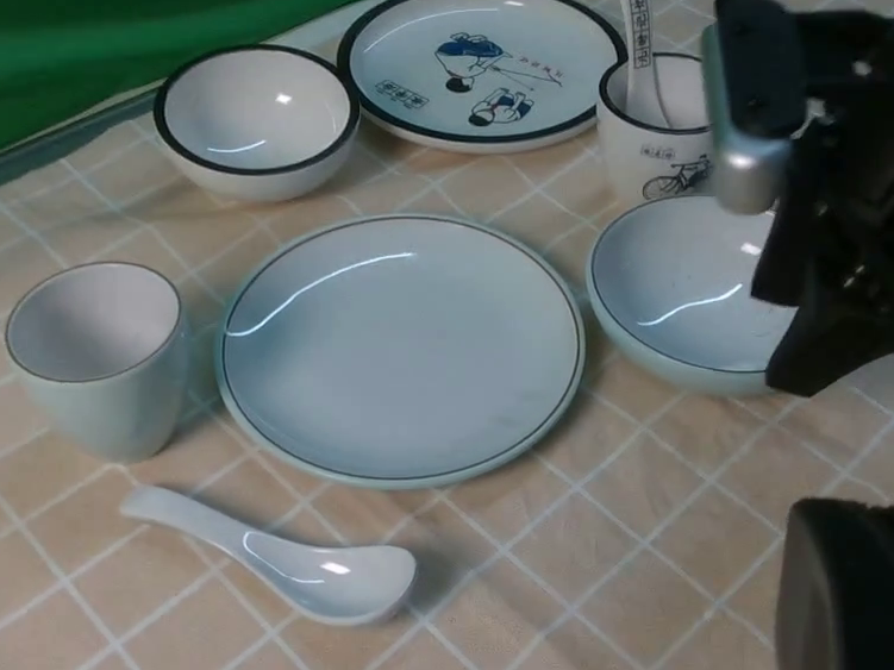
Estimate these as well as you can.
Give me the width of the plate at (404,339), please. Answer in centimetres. 17.9 cm
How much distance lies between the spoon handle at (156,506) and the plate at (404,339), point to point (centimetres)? 14.6 cm
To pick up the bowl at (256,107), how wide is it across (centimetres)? 11.0 cm
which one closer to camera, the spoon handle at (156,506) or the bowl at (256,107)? The spoon handle
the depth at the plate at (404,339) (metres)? 0.544 m
